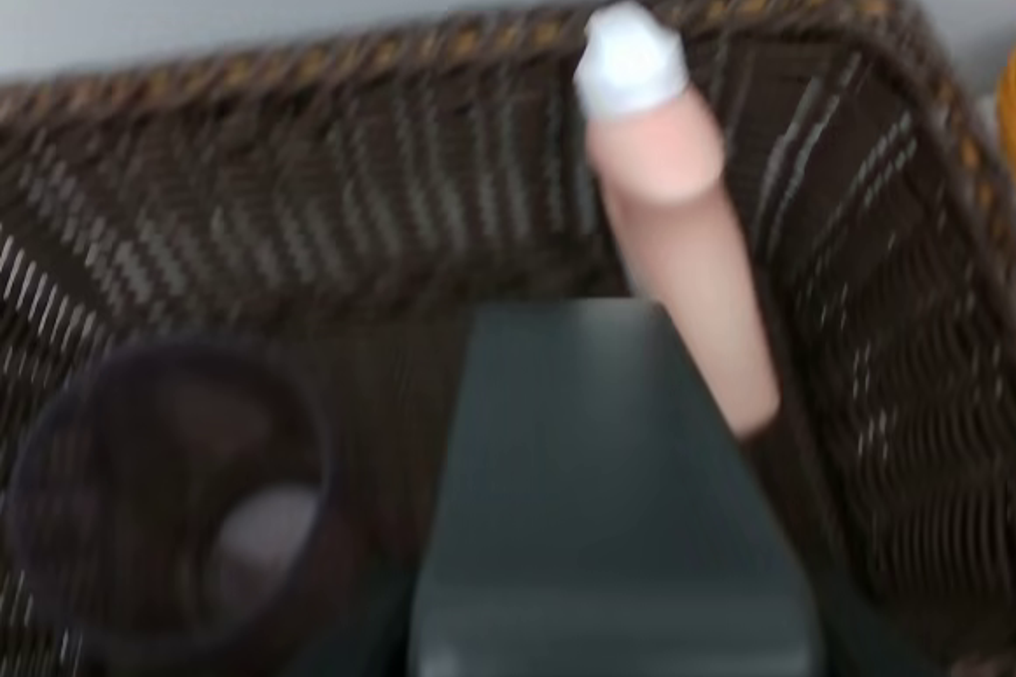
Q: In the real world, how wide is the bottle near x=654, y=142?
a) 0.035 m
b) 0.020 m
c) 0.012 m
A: a
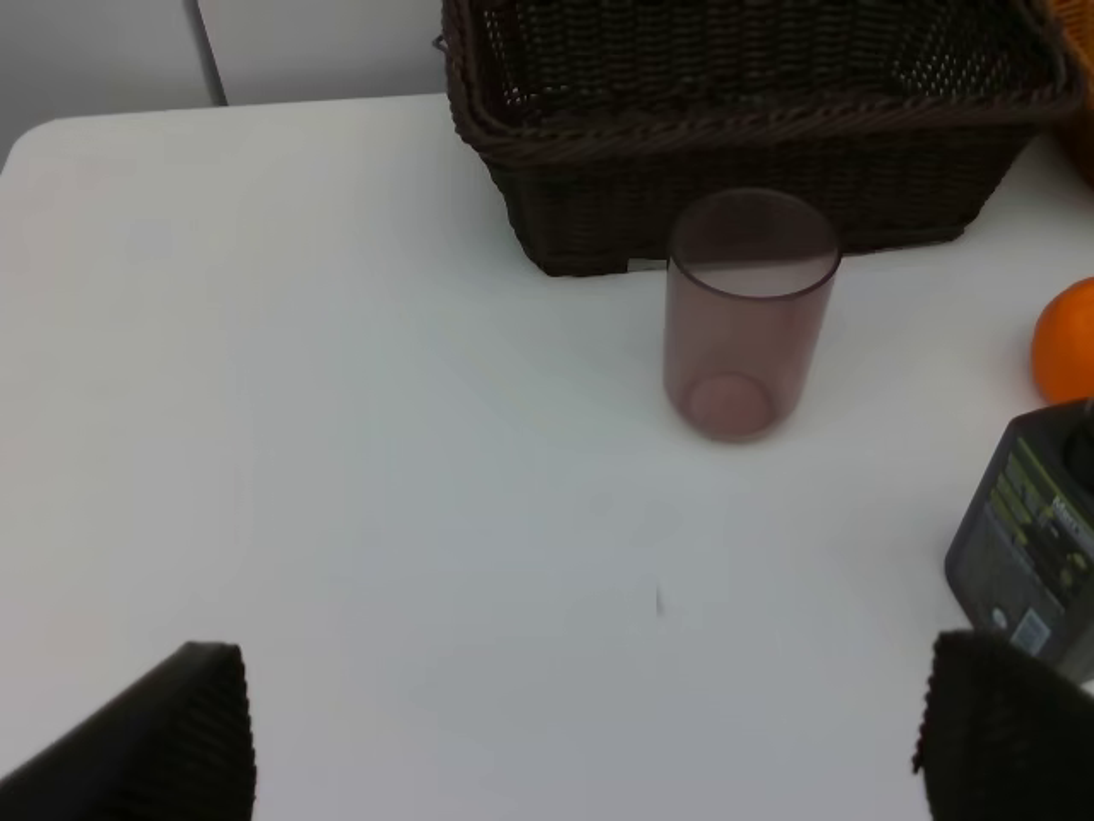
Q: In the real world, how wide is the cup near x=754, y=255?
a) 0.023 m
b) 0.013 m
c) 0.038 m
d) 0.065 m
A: d
